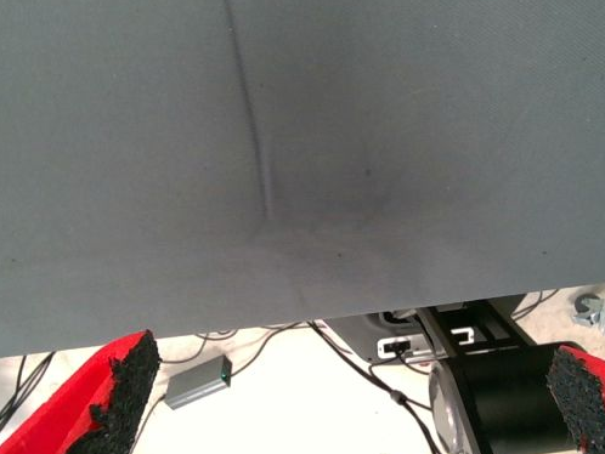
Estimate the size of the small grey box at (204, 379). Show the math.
Actual size ≈ 22.5 cm
Edge pixels: (164, 397), (231, 368)
Apparent size = √((231 - 164)² + (397 - 368)²) = 73 px
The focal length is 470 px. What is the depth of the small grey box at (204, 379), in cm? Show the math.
Distance from the camera = focal length × actual size / apparent size = 470 × 22.5 / 73 = 144.9 cm
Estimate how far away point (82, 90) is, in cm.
18.4
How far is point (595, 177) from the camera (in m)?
0.22
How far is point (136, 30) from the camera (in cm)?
17.5
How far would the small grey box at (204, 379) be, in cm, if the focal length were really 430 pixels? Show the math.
Distance from the camera = focal length × actual size / apparent size = 430 × 22.5 / 73 = 132.5 cm
